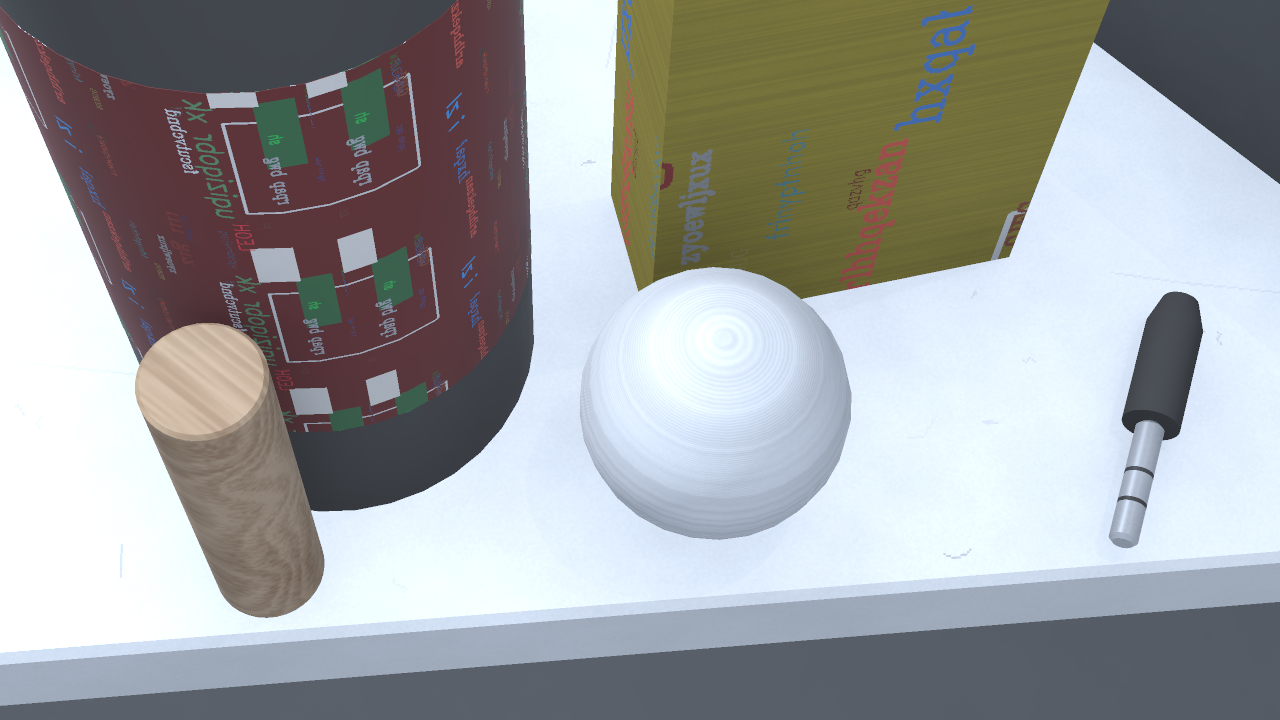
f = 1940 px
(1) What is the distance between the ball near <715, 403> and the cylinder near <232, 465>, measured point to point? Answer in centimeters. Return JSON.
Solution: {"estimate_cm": 9.4}
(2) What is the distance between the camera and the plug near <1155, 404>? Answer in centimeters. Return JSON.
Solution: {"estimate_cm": 42.6}
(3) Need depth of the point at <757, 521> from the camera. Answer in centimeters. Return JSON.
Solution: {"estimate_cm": 39.2}
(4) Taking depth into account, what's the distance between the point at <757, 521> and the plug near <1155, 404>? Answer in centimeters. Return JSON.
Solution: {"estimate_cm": 9.9}
